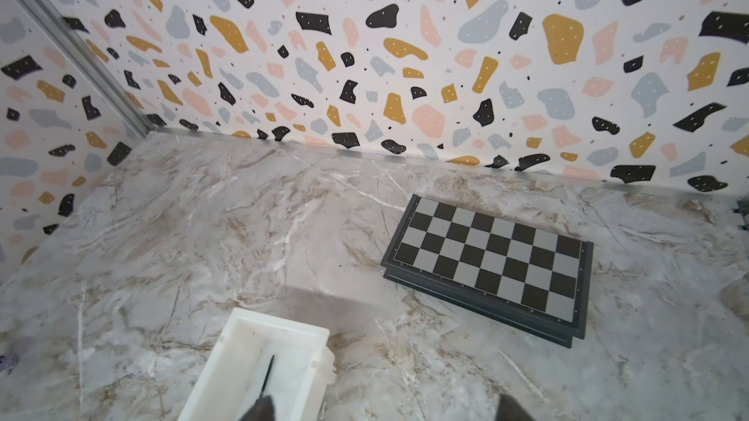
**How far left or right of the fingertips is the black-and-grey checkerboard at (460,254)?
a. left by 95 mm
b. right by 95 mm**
b

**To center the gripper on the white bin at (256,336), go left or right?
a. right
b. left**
b

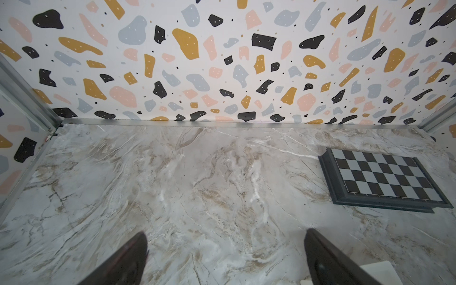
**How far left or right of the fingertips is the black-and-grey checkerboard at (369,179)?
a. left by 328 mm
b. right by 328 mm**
b

